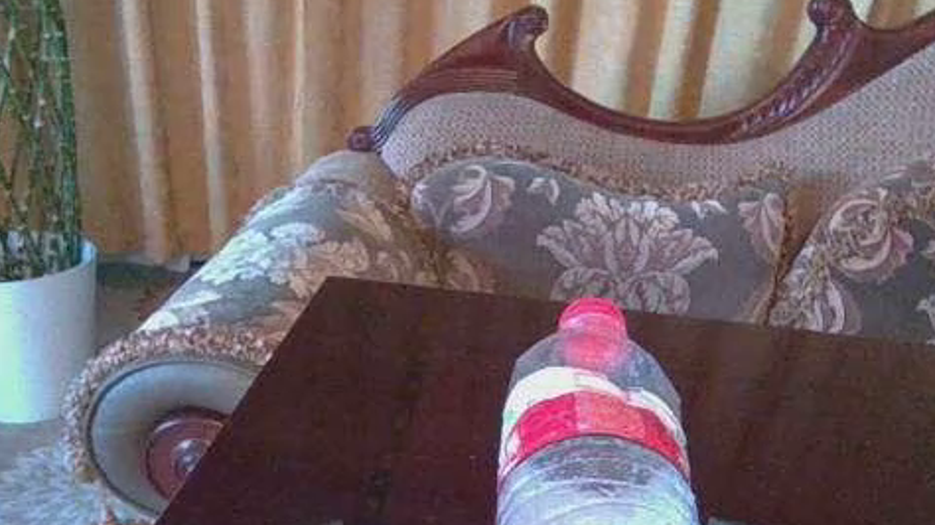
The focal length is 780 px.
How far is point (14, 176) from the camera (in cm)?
160.6
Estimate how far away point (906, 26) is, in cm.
148.3
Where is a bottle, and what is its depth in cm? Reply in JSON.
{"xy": [596, 524], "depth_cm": 21.1}
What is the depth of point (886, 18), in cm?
192.9
